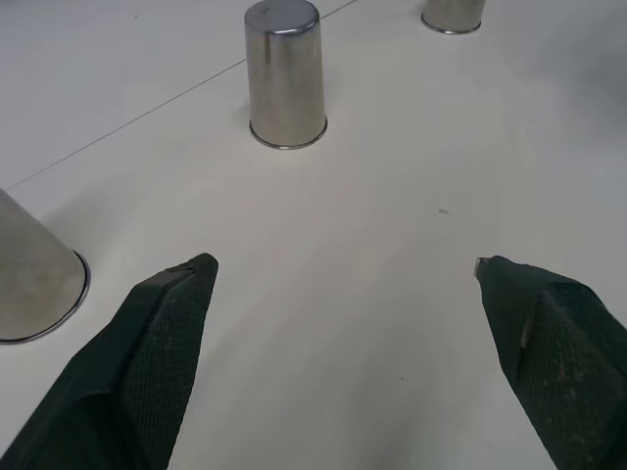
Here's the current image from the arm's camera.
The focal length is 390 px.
The distance from the camera to the spot at pixel (568, 357) is 65 mm.
The distance from the camera to the spot at pixel (288, 29) is 226 mm.
The distance from the camera to the spot at pixel (569, 452) is 66 mm.
The distance from the camera to the spot at pixel (150, 112) is 313 mm.
The distance from the camera to the spot at pixel (594, 425) is 61 mm.
The distance from the camera to the spot at pixel (501, 265) is 89 mm.
The spot at pixel (329, 315) has a depth from the camera of 197 mm.
A straight line from the spot at pixel (569, 452) to the spot at pixel (288, 29) would be 234 mm long.
